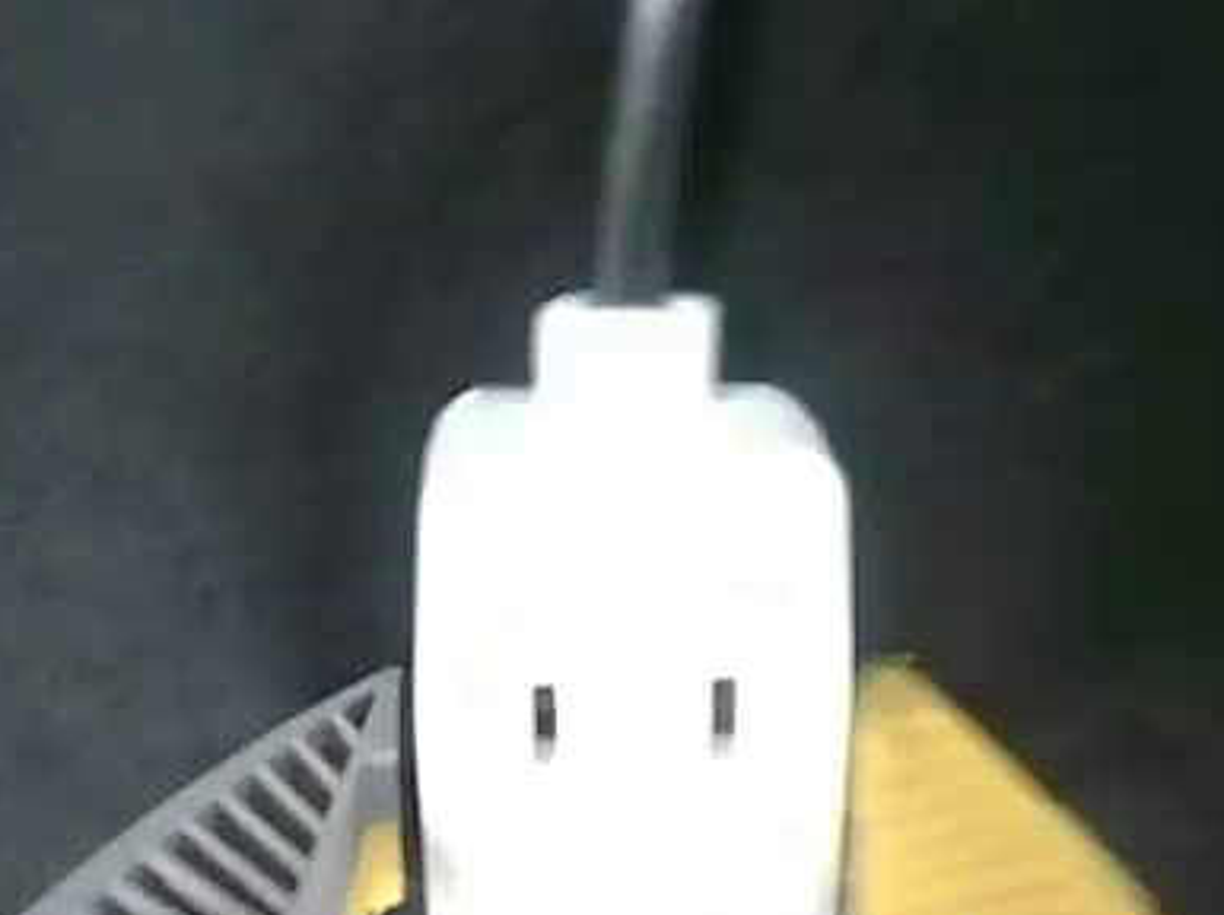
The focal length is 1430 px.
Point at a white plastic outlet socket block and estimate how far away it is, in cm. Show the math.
Location: (634, 671)
Edge pixels: (414, 684), (850, 684)
Span in the image = 850 - 414 = 436 px
Physical span ≈ 3.0 cm
Distance from the camera = focal length × physical span / span in the image = 1430 × 3.0 / 436 = 9.8 cm
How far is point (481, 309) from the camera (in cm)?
10.7
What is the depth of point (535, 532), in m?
0.10
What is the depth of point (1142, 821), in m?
0.12
